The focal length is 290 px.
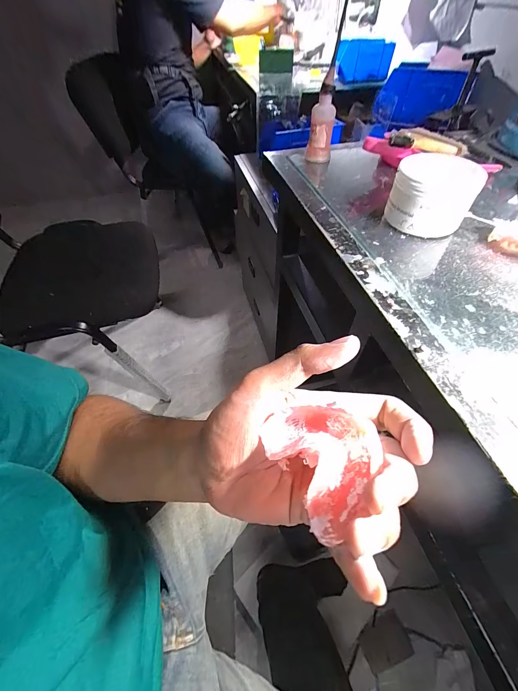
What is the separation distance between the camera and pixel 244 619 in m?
0.73

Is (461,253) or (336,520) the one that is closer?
(336,520)

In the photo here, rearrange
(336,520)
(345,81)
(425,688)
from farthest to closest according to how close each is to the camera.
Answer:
1. (345,81)
2. (425,688)
3. (336,520)

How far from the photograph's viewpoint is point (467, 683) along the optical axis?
0.65m

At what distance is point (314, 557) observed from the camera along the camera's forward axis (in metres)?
0.76

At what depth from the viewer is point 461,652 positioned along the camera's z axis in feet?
2.24

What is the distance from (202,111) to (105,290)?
4.029ft

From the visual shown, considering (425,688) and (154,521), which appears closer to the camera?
(154,521)

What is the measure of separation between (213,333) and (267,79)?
87.3 cm

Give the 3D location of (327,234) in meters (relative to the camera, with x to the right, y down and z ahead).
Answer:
(0.087, -0.140, 0.366)

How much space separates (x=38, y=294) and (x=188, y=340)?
57.7 cm

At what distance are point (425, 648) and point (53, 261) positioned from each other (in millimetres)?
1421

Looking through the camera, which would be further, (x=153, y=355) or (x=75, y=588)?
(x=153, y=355)

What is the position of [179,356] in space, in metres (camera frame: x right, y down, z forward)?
(-0.348, 0.049, 1.278)

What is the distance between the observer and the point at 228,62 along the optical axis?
1244mm

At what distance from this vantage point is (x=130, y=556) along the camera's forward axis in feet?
0.93

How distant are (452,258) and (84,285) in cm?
87.8

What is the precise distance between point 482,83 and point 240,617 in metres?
1.45

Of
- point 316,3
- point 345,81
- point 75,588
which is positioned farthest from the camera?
point 316,3

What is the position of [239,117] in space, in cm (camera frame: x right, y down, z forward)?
(-6.9, -81.5, 104.1)

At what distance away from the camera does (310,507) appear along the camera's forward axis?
0.460 feet

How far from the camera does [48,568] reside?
205mm

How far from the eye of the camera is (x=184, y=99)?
49.98 inches
